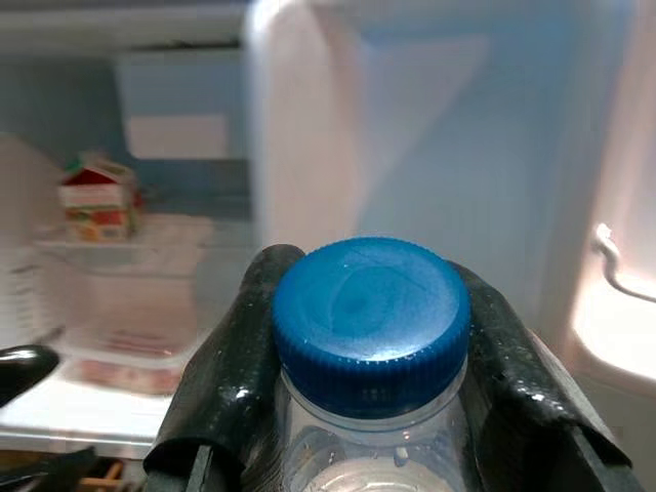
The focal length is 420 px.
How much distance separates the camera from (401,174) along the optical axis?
0.226 metres

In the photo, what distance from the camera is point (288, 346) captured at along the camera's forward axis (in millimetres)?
60

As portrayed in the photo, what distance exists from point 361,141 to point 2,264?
46.1 cm

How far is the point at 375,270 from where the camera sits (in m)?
0.067

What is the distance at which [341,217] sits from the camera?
0.821ft

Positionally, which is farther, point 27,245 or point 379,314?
point 27,245

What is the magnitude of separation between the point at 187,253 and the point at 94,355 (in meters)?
0.167

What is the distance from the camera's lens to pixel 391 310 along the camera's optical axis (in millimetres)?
62

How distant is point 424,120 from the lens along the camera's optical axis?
0.694 feet

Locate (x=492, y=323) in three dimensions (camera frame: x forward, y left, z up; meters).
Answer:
(0.067, -0.027, -0.013)

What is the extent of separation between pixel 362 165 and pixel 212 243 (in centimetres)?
35.2

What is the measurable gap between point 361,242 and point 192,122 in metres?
0.403

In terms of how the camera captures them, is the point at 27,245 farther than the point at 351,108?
Yes

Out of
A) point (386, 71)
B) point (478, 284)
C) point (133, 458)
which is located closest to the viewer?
point (478, 284)

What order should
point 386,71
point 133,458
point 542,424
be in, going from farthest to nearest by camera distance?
point 133,458 → point 386,71 → point 542,424

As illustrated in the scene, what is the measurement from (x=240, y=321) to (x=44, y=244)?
0.546m

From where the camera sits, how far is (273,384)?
6.0 centimetres

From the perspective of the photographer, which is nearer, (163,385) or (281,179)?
(281,179)

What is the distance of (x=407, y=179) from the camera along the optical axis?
22.5 cm

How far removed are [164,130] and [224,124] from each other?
0.220ft

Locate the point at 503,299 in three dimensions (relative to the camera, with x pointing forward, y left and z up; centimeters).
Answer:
(7.3, -3.1, -1.1)

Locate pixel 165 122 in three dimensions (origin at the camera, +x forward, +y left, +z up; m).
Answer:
(0.431, 0.170, 0.123)

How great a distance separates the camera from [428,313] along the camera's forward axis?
0.061 m
